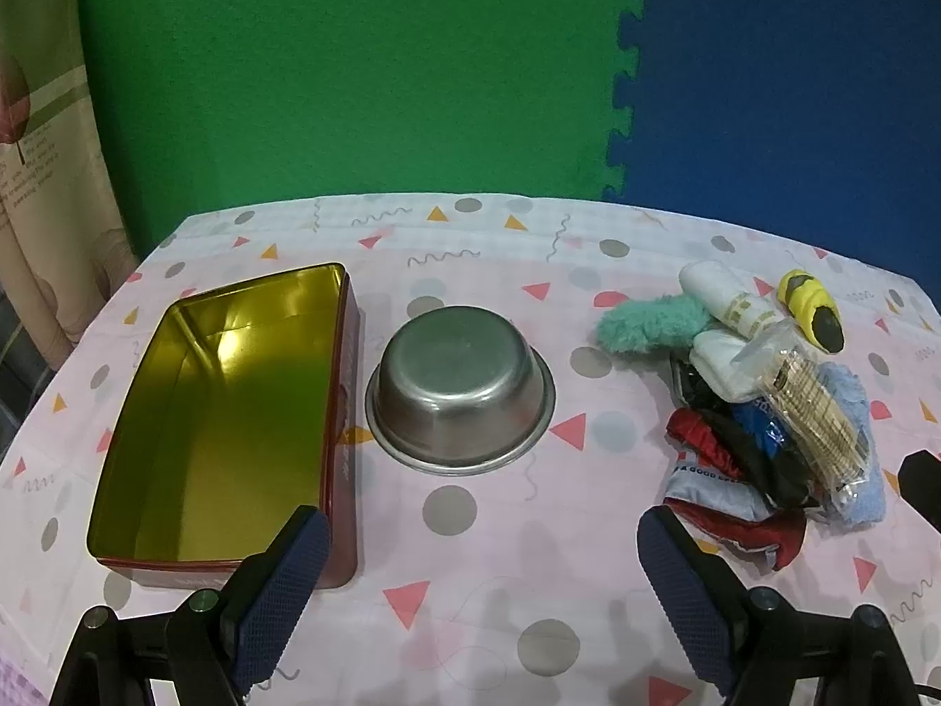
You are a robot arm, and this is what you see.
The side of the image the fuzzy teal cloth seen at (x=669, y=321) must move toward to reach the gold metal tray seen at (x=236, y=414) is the left.
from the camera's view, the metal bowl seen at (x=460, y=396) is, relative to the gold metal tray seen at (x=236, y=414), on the right.
